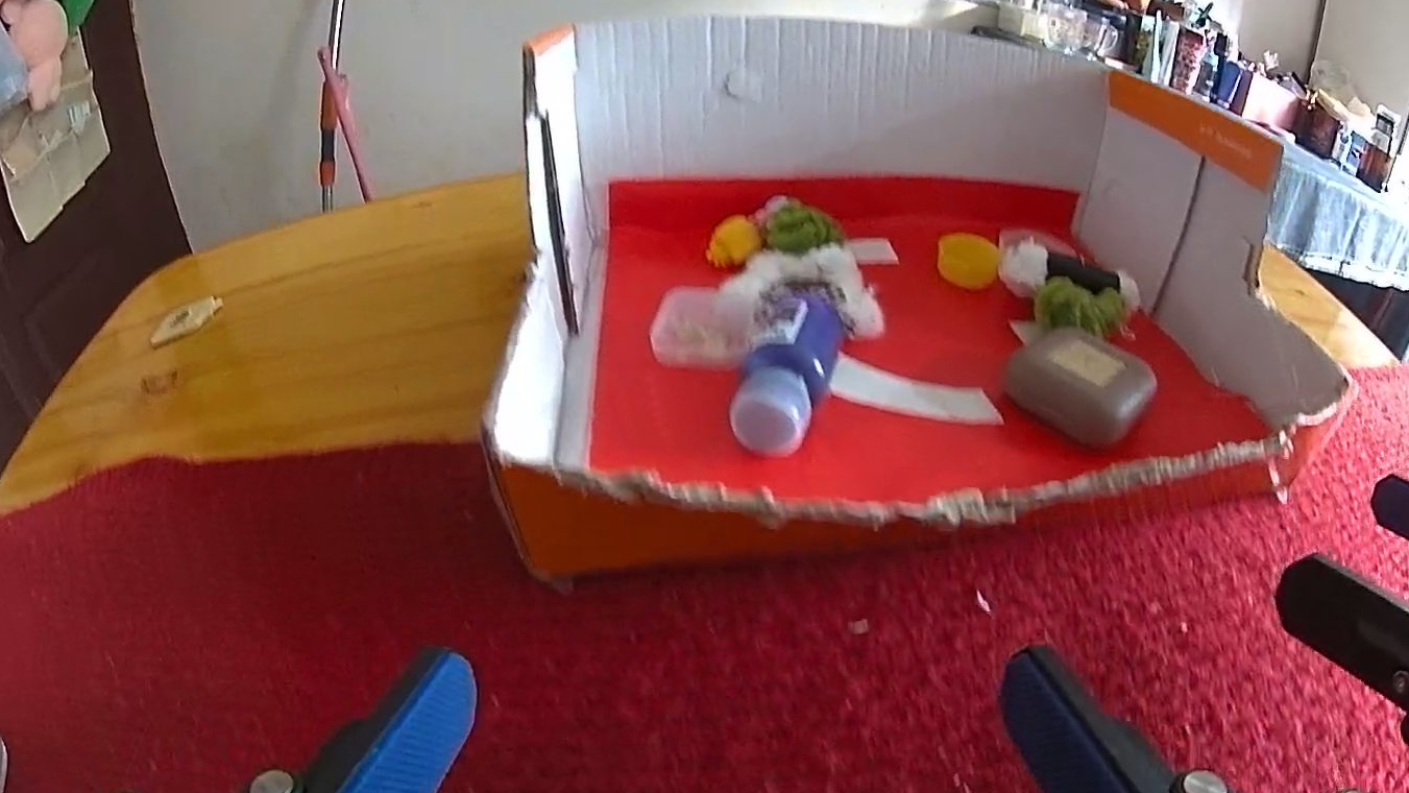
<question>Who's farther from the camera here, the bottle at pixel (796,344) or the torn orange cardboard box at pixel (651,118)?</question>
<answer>The torn orange cardboard box</answer>
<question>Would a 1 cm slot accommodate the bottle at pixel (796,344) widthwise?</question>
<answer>No</answer>
